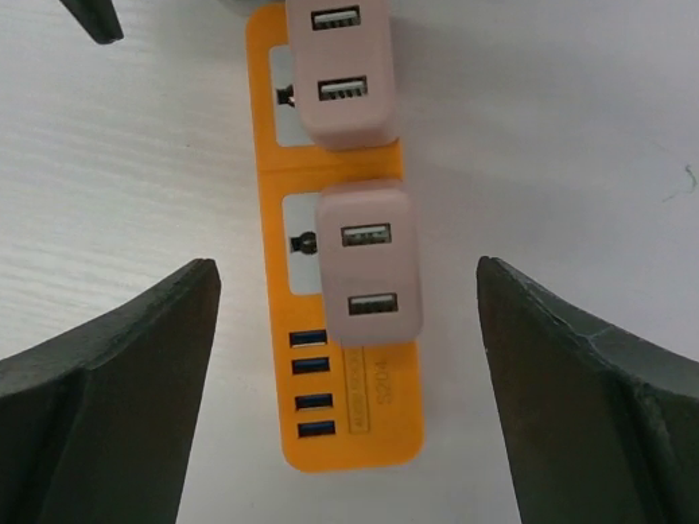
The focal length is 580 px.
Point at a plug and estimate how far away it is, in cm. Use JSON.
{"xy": [336, 6], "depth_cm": 14.9}
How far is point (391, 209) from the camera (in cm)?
14.6
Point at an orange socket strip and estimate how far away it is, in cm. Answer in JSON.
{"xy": [372, 381], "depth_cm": 19.6}
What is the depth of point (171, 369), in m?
0.109
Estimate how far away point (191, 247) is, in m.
0.225
